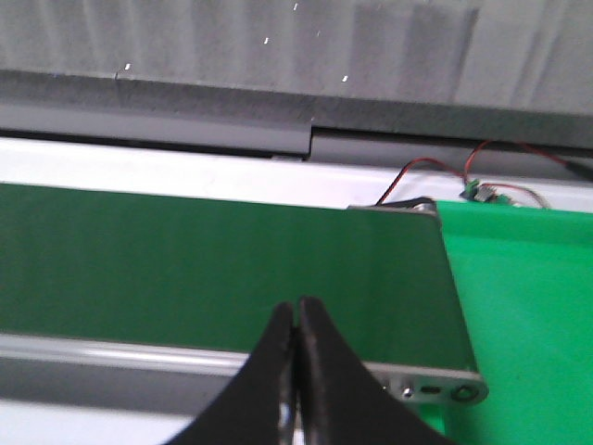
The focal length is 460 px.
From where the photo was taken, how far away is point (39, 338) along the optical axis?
279 millimetres

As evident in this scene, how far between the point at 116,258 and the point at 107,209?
0.061 meters

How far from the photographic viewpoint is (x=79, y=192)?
0.396 meters

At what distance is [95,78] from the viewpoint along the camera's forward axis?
1.724ft

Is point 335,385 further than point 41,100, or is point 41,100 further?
point 41,100

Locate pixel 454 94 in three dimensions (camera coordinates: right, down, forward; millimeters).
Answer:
(184, -135, 526)

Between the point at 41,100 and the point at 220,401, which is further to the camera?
the point at 41,100

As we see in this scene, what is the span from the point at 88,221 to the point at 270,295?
0.541 feet

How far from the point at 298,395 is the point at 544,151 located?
1.802ft

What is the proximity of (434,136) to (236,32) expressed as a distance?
0.270 meters

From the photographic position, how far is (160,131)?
572mm

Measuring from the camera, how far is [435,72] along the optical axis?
1.872 ft

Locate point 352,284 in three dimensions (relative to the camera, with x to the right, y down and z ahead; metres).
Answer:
(0.042, 0.051, 0.322)

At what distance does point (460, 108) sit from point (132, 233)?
36.5 centimetres

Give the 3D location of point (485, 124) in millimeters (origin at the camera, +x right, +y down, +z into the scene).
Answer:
(213, -97, 511)

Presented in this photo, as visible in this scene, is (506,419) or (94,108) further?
(94,108)

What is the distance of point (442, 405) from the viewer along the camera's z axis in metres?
0.295

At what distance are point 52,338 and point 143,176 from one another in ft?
0.928

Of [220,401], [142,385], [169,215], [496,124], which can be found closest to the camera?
[220,401]

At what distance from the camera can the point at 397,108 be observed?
0.511m

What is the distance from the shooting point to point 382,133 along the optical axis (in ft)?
1.826

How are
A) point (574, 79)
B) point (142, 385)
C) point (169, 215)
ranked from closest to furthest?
1. point (142, 385)
2. point (169, 215)
3. point (574, 79)

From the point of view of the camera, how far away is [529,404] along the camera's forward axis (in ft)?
1.057
